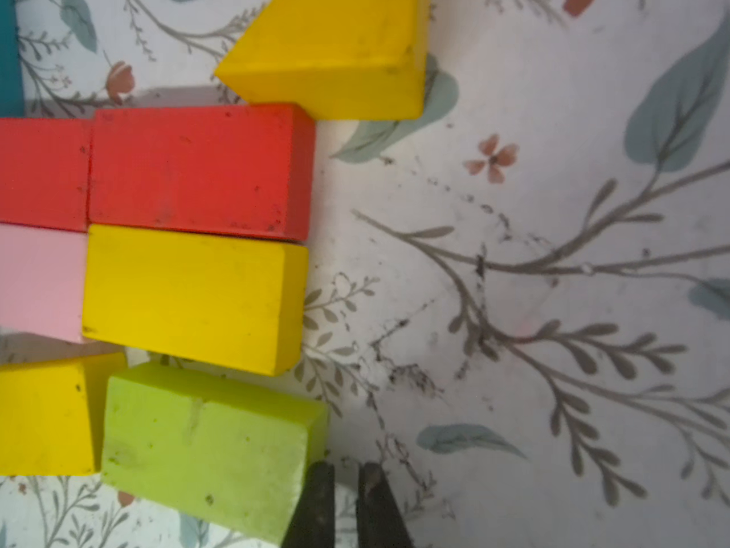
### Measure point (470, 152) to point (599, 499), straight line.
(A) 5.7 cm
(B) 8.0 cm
B

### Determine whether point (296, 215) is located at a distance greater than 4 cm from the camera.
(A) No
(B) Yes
B

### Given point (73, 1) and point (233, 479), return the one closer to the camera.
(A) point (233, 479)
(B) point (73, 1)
A

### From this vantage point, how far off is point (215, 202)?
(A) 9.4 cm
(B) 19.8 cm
A

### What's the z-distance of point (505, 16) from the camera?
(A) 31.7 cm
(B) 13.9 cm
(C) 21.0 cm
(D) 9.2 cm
D

